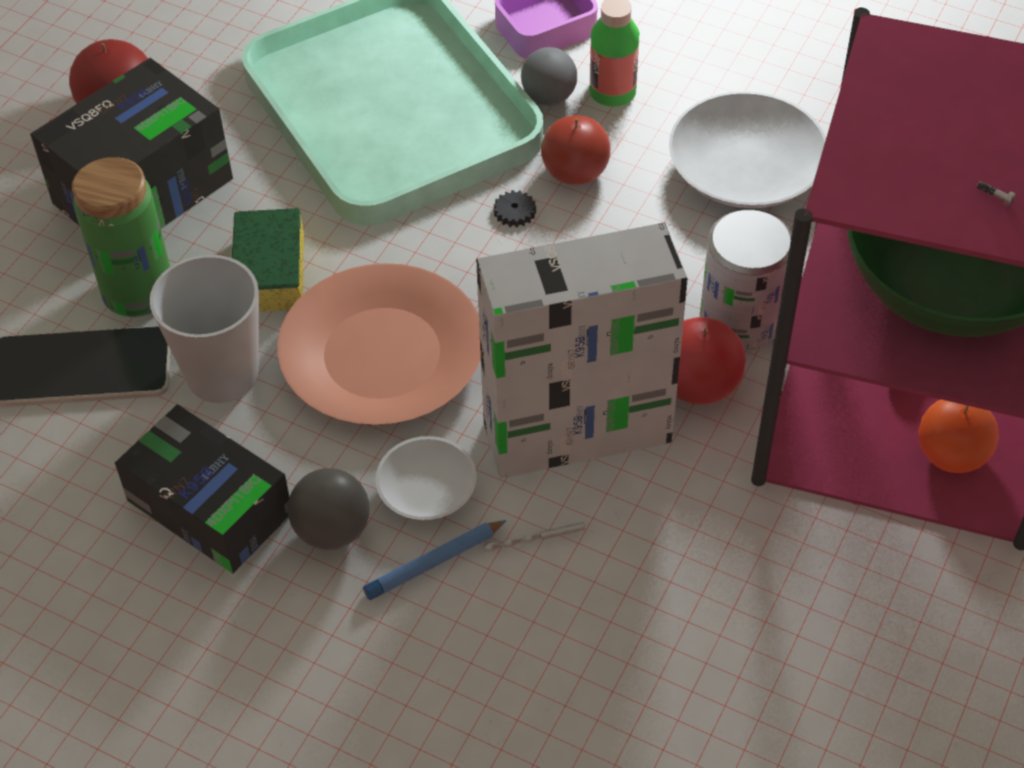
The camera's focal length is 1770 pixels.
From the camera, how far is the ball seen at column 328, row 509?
From the lens, the ball seen at column 328, row 509 is about 1.41 m away.
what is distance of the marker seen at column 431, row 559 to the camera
The camera sees the marker seen at column 431, row 559 at a depth of 1.44 m.
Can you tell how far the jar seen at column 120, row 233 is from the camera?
The distance from the camera to the jar seen at column 120, row 233 is 1.52 m.
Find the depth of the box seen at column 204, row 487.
The distance from the camera to the box seen at column 204, row 487 is 1.43 m.
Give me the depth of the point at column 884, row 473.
The point at column 884, row 473 appears at a camera distance of 1.49 m.
